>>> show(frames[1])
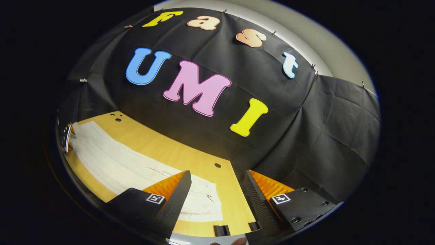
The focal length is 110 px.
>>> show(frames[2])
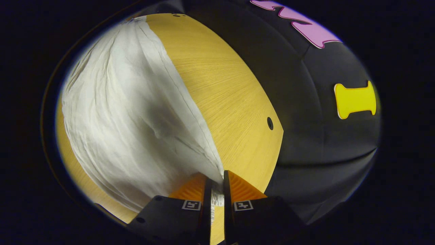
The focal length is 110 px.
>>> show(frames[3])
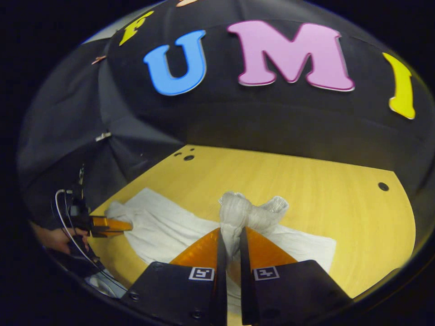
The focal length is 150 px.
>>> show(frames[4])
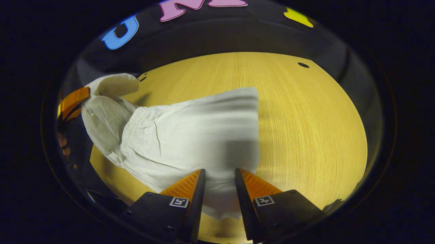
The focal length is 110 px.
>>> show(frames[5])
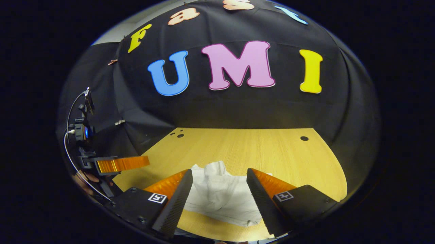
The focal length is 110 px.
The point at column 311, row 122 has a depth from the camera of fifty-one centimetres.
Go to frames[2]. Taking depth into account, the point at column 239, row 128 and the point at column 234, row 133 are three centimetres apart.
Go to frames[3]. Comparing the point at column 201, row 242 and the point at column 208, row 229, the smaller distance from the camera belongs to the point at column 201, row 242.
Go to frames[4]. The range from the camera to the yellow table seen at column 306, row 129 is fifteen centimetres.
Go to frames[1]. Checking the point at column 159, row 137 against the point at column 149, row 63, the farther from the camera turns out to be the point at column 159, row 137.
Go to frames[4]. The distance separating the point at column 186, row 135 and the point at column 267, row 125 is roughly fourteen centimetres.
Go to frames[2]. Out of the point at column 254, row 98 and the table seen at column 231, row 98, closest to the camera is the table seen at column 231, row 98.
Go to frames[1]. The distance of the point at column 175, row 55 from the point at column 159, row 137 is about seventy centimetres.
